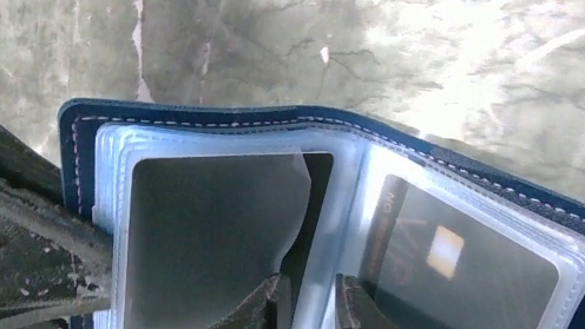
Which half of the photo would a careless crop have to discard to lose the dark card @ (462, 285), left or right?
Right
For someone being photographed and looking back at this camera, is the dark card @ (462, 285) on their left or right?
Left
